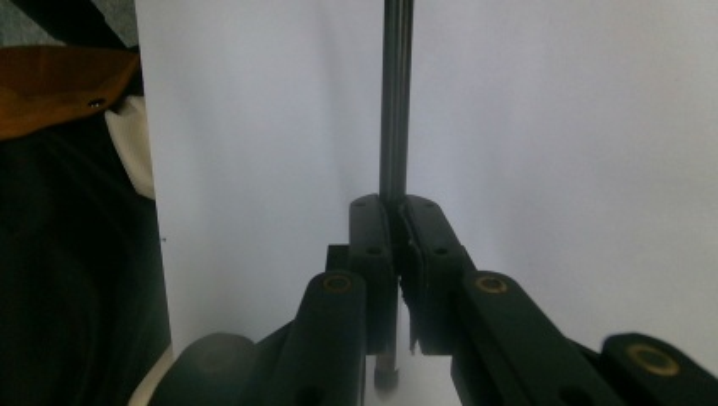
What distance separates point (293, 31) from the camera? Report lengths in m.
Answer:
0.201 m, roughly.
If I'm looking through this camera, how far away is point (63, 269)? Report lengths in m.
Answer:
About 0.232 m.
Which has the lower depth value, point (519, 119) or the rod at pixel (395, 102)?
Answer:
It's the rod at pixel (395, 102).
Give the depth of point (193, 26) relative to the camera. Report lengths in m.
Answer:
It's roughly 0.207 m from the lens.
Need the closer of point (56, 136) and point (429, 257) to the camera.
Answer:
Point (429, 257), by the look of it.
What distance separates point (380, 230) from the camera? Report lengths in m.
Answer:
I'd estimate 0.083 m.
Point (519, 119) from the rod at pixel (395, 102), distance? Report lengths in m.
Answer:
It comes to 0.119 m.
How far is point (63, 269) to point (429, 257)? Report lengths in m.
Answer:
I'd say 0.259 m.
